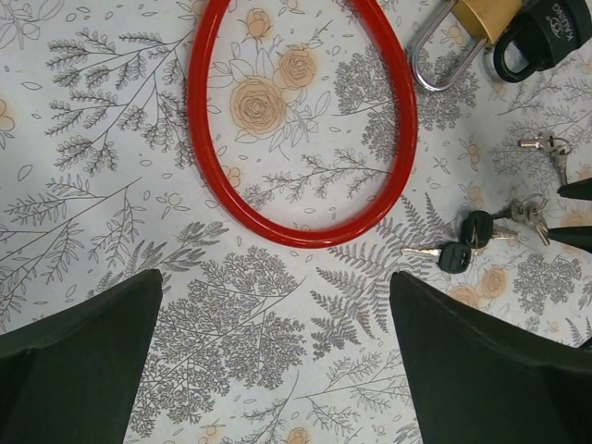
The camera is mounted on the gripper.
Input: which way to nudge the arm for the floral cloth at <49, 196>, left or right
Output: Left
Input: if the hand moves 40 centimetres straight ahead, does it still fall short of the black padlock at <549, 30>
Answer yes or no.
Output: No
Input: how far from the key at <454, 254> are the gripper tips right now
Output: 22.6 centimetres
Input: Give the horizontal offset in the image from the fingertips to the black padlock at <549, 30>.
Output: Right 21.8 centimetres
